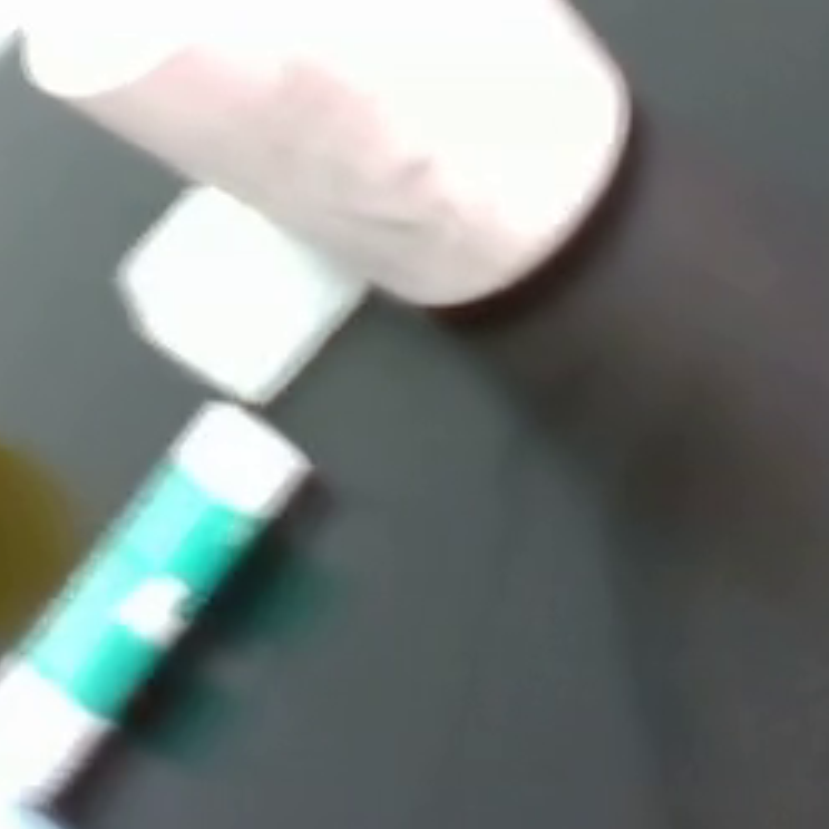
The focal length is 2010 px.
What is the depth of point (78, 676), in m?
0.348
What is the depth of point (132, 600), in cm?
34.7
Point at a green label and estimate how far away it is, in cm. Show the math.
Pixel: (172, 549)
Opposite edges: (64, 687), (211, 497)
Span in pixels = sqrt((211 - 64)^2 + (687 - 497)^2) = 240 px
True span: about 4.2 cm
Distance from the camera = focal length * true span / span in pixels = 2010 * 4.2 / 240 = 35.2 cm
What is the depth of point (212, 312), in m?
0.398
